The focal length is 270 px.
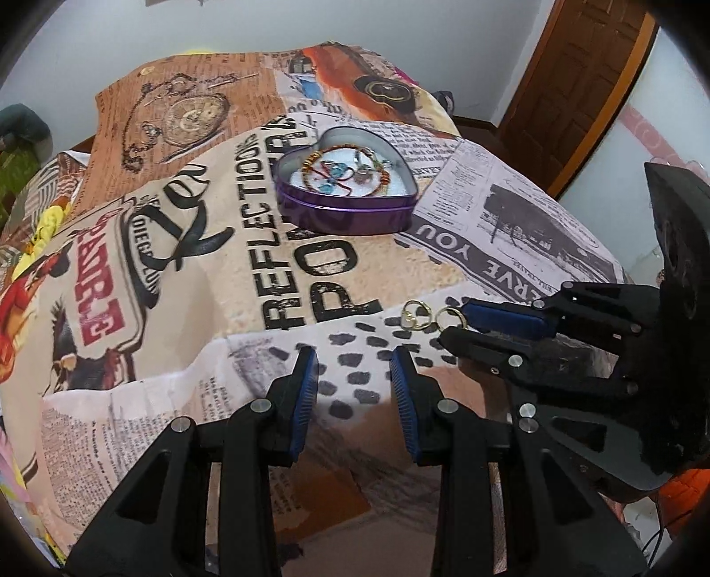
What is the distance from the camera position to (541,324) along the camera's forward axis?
121 millimetres

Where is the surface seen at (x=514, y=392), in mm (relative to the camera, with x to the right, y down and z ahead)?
(67, 45, 94)

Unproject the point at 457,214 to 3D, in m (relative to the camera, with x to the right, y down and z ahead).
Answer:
(0.087, -0.061, 0.216)

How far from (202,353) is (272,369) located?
1.47 inches

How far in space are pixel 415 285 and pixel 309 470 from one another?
0.124m

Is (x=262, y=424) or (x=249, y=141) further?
(x=249, y=141)

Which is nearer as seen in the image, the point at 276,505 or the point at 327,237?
the point at 276,505

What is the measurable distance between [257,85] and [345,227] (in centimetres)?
41.8

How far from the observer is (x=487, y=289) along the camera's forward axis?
174 mm

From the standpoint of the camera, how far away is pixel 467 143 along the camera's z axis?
0.302m

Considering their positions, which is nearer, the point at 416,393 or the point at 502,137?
the point at 416,393

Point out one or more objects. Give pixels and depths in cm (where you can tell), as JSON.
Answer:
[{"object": "purple heart-shaped tin", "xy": [346, 217], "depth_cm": 17.9}, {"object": "wooden door", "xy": [577, 66]}, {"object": "bedspread", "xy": [222, 266], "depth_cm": 14.8}]

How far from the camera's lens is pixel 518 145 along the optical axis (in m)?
1.588

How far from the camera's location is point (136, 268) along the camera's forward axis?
160mm

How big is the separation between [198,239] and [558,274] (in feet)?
0.935

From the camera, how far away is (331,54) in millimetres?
524

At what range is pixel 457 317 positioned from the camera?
0.163 m

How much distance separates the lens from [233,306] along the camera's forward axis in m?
0.131
